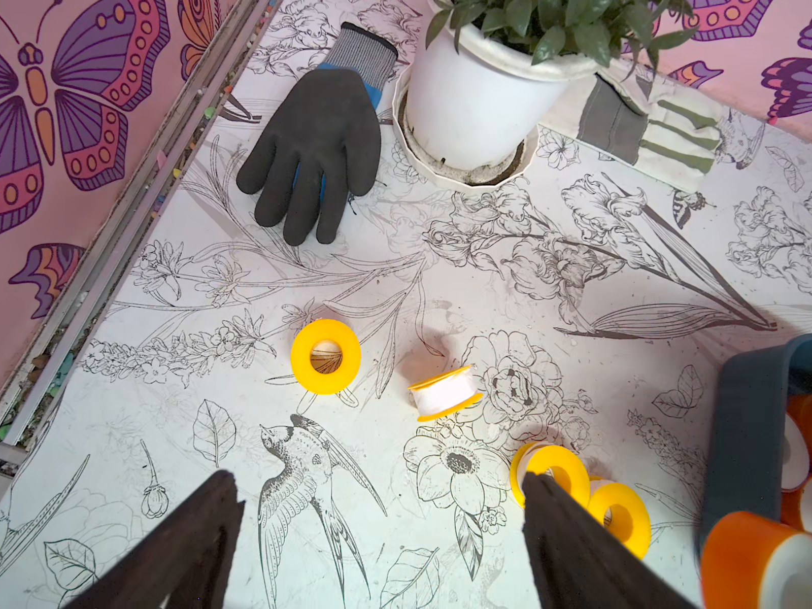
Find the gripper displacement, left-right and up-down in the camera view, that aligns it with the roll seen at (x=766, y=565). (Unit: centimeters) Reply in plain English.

That's 19.1cm right and 10.0cm down.

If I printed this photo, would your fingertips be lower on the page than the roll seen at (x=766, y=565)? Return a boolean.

False.

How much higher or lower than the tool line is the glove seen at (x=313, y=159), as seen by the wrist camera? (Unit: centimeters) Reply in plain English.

Just 5.1cm up.

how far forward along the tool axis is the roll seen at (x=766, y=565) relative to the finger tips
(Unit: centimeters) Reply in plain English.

Approximately 3.3cm.

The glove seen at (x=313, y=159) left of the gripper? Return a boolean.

True

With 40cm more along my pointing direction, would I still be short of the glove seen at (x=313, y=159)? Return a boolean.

False

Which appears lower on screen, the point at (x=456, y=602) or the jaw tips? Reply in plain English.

In the photo, the point at (x=456, y=602) appears lower than the jaw tips.

